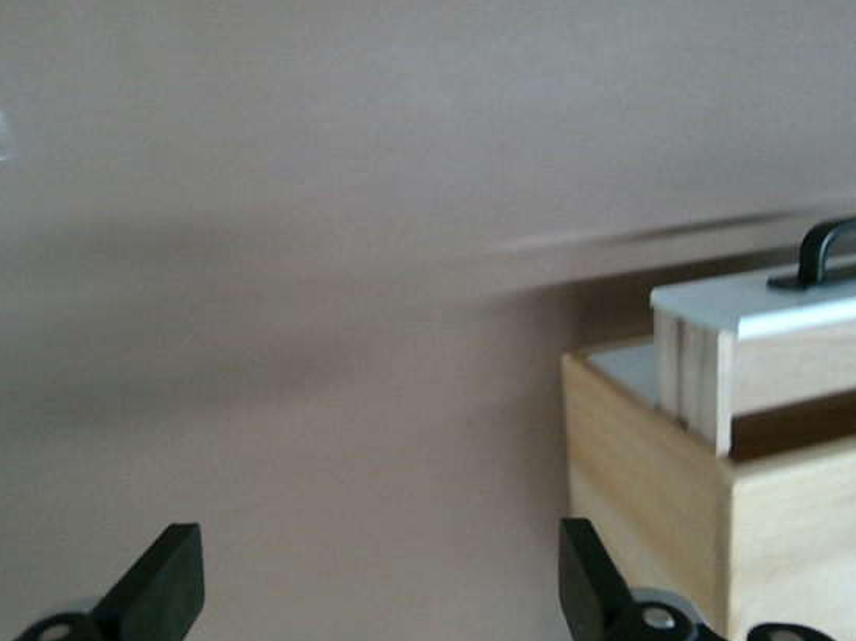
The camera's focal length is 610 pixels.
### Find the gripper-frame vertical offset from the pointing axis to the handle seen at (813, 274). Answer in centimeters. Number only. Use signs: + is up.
6.3

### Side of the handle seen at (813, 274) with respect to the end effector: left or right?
right

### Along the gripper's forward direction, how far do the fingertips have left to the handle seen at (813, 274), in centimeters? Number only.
18.2

